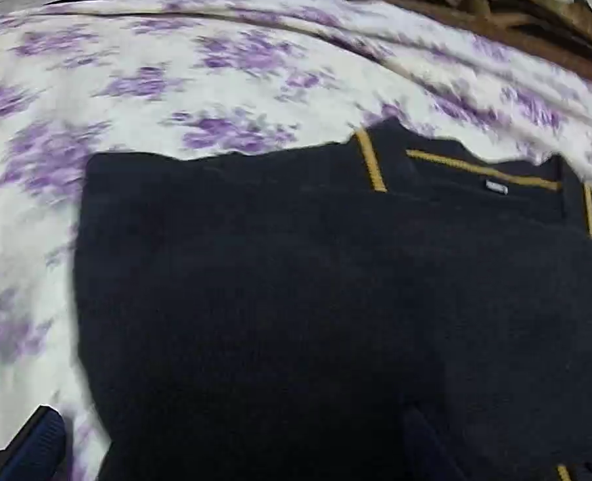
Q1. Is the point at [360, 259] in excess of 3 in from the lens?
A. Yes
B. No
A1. A

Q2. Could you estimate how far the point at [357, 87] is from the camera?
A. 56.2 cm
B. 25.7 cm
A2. B

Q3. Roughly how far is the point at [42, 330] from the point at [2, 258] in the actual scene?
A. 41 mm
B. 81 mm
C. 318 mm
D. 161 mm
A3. A

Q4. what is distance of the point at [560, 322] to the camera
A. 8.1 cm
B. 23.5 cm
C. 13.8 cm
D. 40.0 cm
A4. C

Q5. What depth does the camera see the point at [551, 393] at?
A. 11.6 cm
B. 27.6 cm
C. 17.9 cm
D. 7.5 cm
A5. A

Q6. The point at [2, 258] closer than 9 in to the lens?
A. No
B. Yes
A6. B

